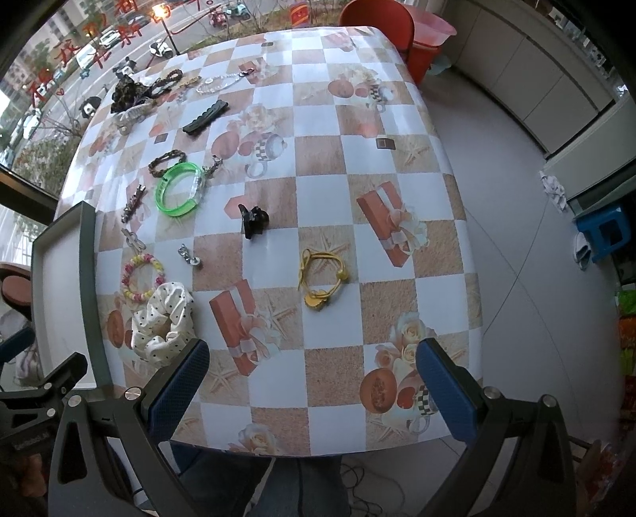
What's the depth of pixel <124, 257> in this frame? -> 27.0 centimetres
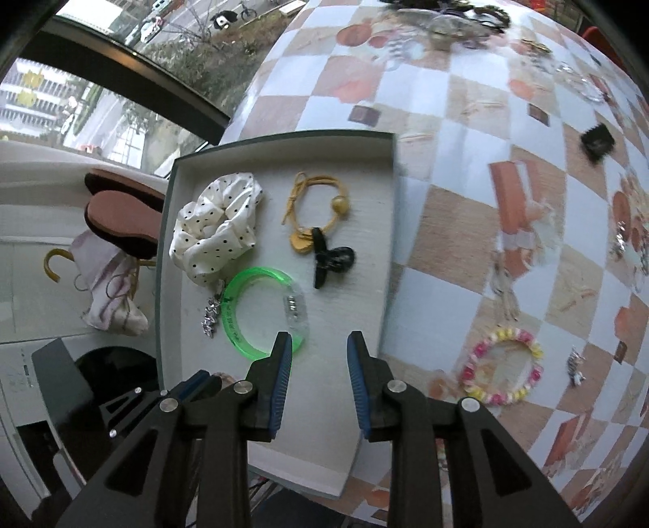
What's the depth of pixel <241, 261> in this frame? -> 21.1 centimetres
